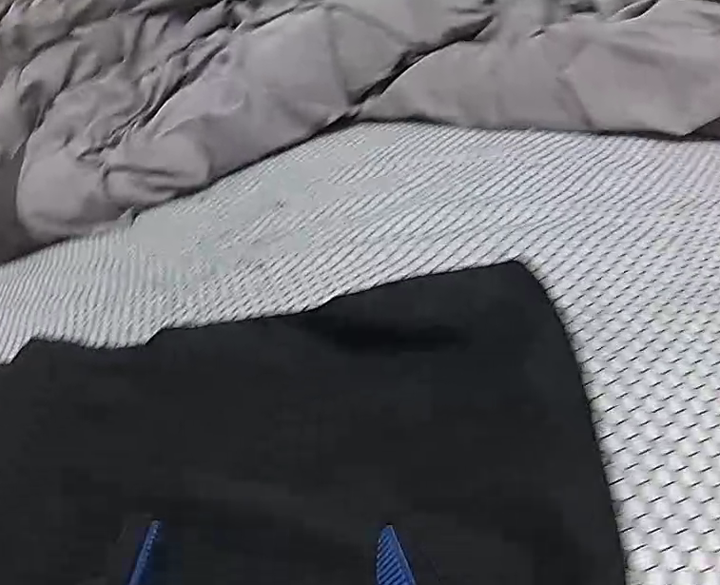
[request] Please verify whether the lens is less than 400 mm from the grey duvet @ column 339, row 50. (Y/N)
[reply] N.
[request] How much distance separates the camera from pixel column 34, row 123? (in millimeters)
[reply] About 693 mm.
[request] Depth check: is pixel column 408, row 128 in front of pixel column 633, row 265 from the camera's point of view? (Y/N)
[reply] N.
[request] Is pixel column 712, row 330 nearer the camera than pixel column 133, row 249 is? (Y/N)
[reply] Y.
